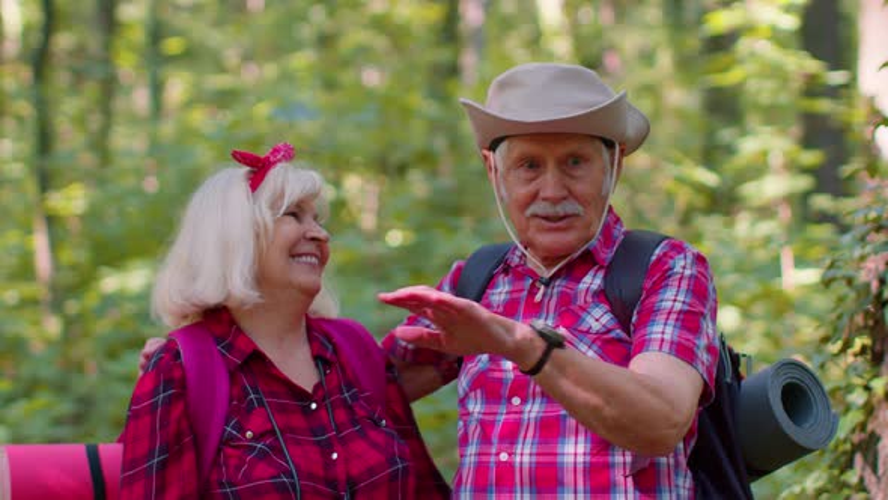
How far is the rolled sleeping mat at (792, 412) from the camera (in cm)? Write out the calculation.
Opposite edges: (737, 438), (827, 395)
Actual size ≈ 27.7 cm
Size in pixels = √((827 − 737)² + (438 − 395)²) = 100 px
Focal length ≈ 930 px
Distance = focal length × actual size / size in pixels = 930 × 27.7 / 100 = 257.6 cm
